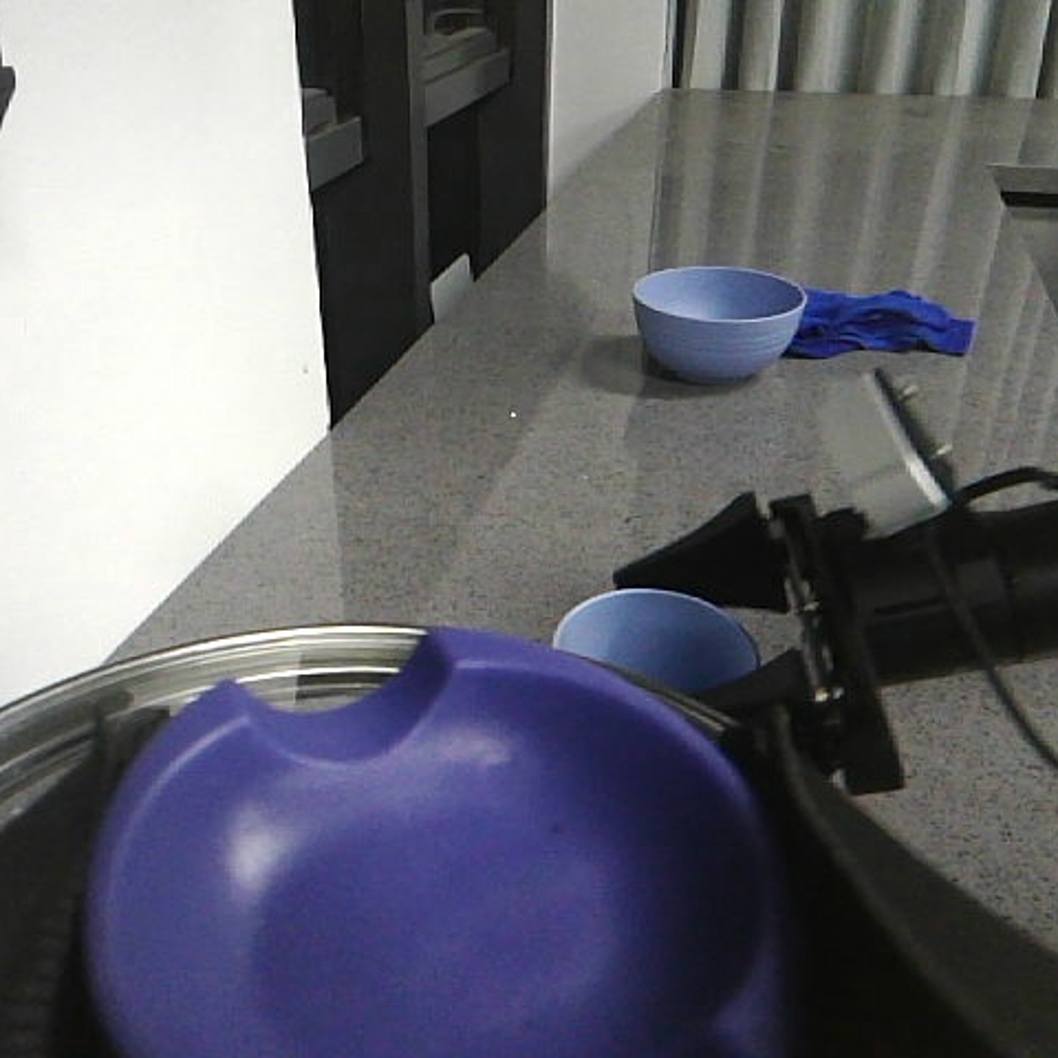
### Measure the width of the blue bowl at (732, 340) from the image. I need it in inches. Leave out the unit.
5.1

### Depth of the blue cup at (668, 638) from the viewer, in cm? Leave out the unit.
48.8

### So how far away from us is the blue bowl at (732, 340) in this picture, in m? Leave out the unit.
0.890

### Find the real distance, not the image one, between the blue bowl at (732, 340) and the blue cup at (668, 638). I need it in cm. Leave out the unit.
46.3

